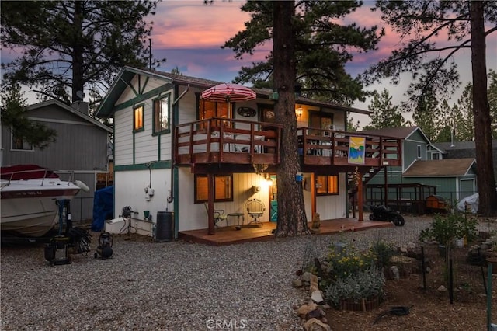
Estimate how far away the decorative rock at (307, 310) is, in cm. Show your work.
Edge pixels: (297, 315), (313, 303)
Real size: about 26.3 cm
Size in the image = sqrt((313 - 297)^2 + (315 - 303)^2) = 20 px
Focal length: about 380 px
Depth = focal length * real size / size in the image = 380 * 26.3 / 20 = 499.7 cm
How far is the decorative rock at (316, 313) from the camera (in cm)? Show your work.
Edge pixels: (305, 315), (325, 315)
Real size: about 25.4 cm
Size in the image = 325 - 305 = 20 px
Depth = focal length * real size / size in the image = 380 * 25.4 / 20 = 482.6 cm
